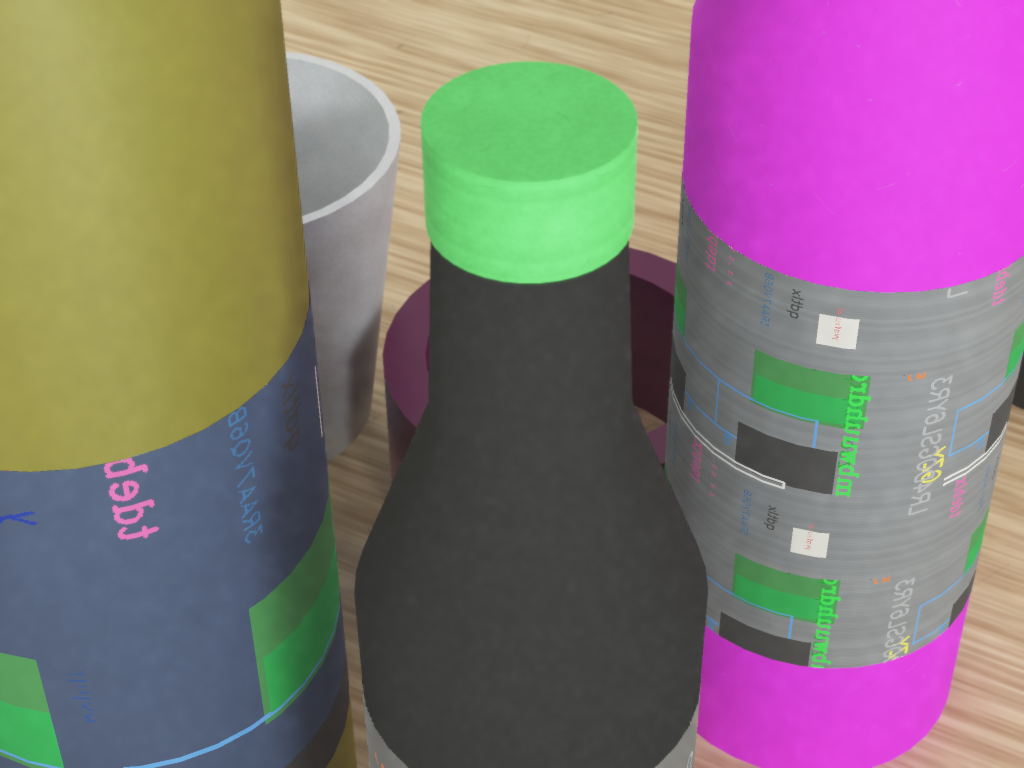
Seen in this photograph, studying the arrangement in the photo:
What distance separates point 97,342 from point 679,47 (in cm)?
44.6

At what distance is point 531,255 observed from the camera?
0.26 meters

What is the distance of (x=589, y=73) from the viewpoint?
27.5 cm

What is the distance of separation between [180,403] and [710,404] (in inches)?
5.07

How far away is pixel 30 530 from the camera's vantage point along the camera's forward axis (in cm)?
33.7

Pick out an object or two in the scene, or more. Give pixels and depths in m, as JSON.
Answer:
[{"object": "bottle", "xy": [530, 461], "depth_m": 0.287}]

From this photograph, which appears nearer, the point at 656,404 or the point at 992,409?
the point at 992,409

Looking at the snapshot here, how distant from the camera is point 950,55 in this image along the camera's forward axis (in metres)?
0.34

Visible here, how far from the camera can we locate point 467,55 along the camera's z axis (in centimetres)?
71.9

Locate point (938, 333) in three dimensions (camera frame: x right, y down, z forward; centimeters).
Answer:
(8.4, -1.0, 37.8)

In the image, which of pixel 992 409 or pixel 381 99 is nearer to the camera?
pixel 992 409

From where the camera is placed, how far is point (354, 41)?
72.7cm

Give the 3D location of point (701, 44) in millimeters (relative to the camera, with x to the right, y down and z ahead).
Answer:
(36, -65, 369)

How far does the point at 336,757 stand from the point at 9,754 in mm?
75

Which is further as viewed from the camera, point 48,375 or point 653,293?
point 653,293

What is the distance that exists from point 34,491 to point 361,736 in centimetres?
17.0

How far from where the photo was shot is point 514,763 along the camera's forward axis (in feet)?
1.02

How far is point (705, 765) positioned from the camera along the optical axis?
0.47 meters
